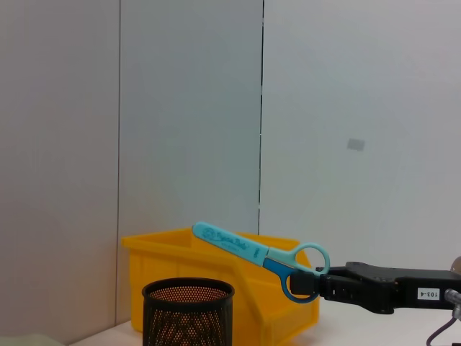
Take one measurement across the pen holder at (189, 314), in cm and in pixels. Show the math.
True size ≈ 7.6 cm
Edges: (142, 311), (232, 311)
Size in pixels = 232 - 142 = 90 px
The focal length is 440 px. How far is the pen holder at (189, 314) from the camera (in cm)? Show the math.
Depth = focal length · true size / size in pixels = 440 · 7.6 / 90 = 37.2 cm
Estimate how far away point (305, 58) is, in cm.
87.9
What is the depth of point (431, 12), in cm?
77.2
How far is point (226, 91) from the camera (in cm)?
81.0
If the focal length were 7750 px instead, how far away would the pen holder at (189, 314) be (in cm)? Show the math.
Depth = focal length · true size / size in pixels = 7750 · 7.6 / 90 = 654.4 cm
